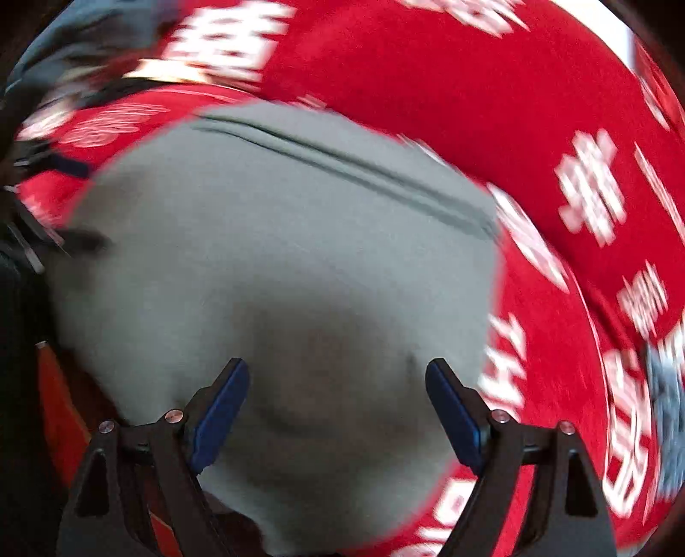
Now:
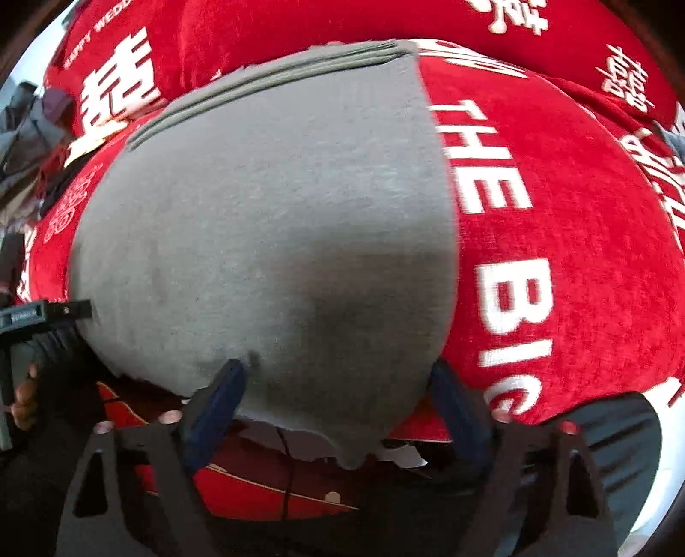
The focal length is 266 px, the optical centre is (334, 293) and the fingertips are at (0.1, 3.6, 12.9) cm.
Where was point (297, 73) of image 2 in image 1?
[399, 191]
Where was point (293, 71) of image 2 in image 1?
[396, 186]
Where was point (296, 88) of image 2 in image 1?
[389, 206]
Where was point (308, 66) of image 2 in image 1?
[412, 190]
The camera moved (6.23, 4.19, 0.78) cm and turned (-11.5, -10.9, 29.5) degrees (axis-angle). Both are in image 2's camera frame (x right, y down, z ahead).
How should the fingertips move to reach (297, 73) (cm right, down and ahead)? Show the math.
In image 1: (399, 191)
Lens distortion: too large to triangulate
Depth ≈ 17.9 cm
Right of the camera ≈ -3.4 cm
Down from the camera ≈ -20.1 cm
From the fingertips = (right, down, depth) − fingertips = (-3.4, -20.1, 17.9) − (0.1, 3.6, 12.9) = (-3.5, -23.7, 5.0) cm
Is that point where the fingertips would close? no
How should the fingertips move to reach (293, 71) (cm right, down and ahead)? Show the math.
In image 1: (396, 186)
Lens distortion: too large to triangulate
Depth ≈ 18.1 cm
Right of the camera ≈ -3.9 cm
Down from the camera ≈ -20.7 cm
From the fingertips = (right, down, depth) − fingertips = (-3.9, -20.7, 18.1) − (0.1, 3.6, 12.9) = (-4.0, -24.3, 5.2) cm
Is that point where the fingertips would close? no
